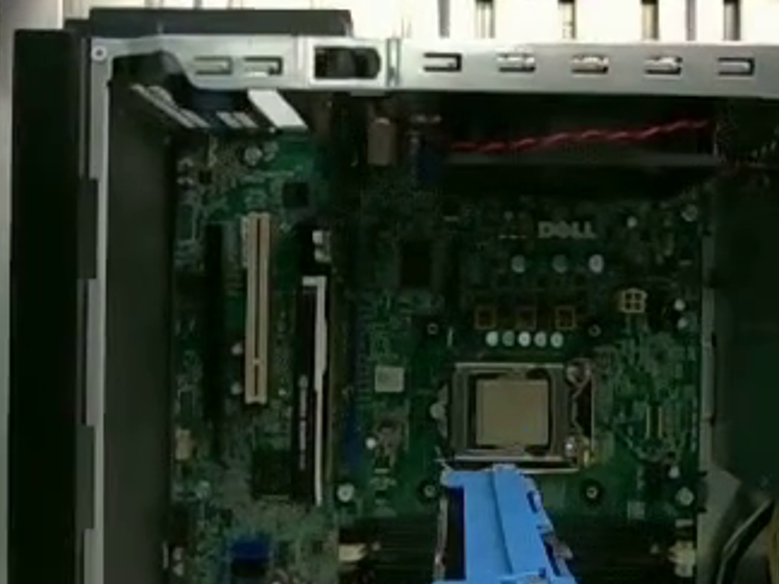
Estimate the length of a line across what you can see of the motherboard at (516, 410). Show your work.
Actual span ≈ 24.5 cm
Opposite edges: (177, 402), (704, 415)
Apparent span = √((704 - 177)² + (415 - 402)²) = 527 px
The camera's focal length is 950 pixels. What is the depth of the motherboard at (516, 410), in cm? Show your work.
Distance from the camera = focal length × actual span / apparent span = 950 × 24.5 / 527 = 44.2 cm
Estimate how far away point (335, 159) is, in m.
0.44
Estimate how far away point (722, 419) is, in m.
0.44
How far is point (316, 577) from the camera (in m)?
0.44
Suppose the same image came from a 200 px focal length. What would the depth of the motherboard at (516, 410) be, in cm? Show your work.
Distance from the camera = focal length × actual span / apparent span = 200 × 24.5 / 527 = 9.3 cm
